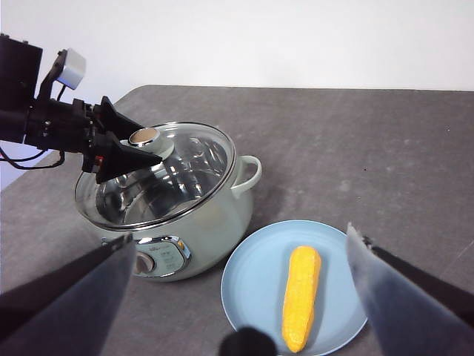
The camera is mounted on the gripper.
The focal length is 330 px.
Relative to the jaws and in their own frame, the plate at (255, 271) is 1.9 cm to the right, 22.7 cm down and 28.3 cm forward.
The Euclidean distance from the gripper fingertips to the knob at (144, 262) is 32.4 cm.
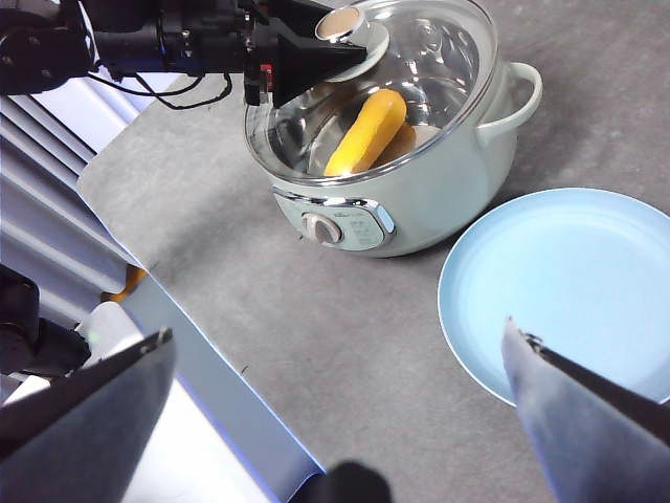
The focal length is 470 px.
Relative to the jaws and in their own frame, the lid at (438, 60) is 9.1 cm to the right, 7.8 cm up and 37.2 cm forward.
The Euclidean distance from the gripper fingertips to the plate at (571, 262) is 32.7 cm.
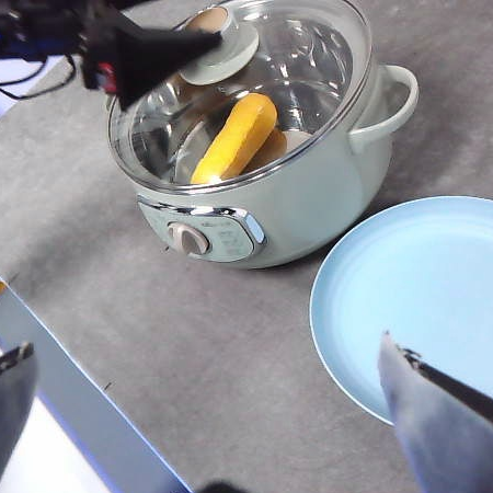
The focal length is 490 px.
Relative to the jaws and in their own frame, the lid at (295, 52) is 7.7 cm to the right, 8.7 cm up and 37.8 cm forward.
The Euclidean distance from the gripper fingertips to the plate at (450, 274) is 32.7 cm.
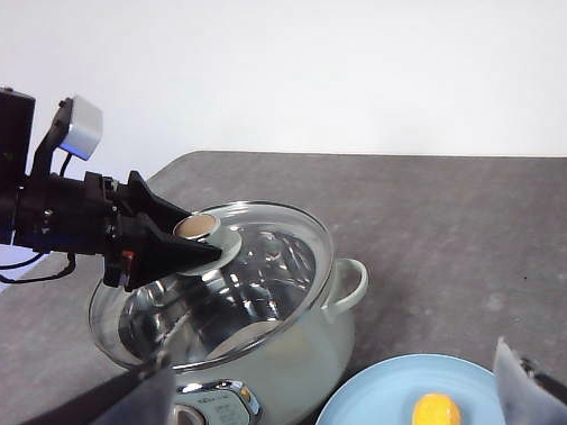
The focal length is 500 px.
Relative to the jaws and in their own frame, the yellow corn at (437, 416) is 8.5 cm to the right, 20.2 cm down and 24.3 cm forward.
The Euclidean distance from the gripper fingertips to the knob at (188, 421) is 33.0 cm.
